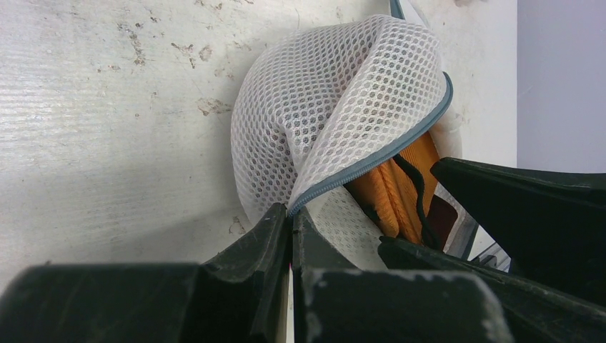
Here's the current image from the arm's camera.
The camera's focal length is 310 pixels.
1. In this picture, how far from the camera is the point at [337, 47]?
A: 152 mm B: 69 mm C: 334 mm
A
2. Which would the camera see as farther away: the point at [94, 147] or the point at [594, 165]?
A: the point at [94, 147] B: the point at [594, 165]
B
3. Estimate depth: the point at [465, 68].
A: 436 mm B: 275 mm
A
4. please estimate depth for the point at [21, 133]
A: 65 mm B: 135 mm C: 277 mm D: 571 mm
B
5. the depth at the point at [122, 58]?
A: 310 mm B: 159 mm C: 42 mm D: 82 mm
B
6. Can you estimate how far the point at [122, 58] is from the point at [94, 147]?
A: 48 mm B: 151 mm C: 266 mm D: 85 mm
A
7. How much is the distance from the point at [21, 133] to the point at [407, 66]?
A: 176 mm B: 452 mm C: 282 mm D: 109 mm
A
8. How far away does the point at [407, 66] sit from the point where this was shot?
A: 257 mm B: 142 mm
B
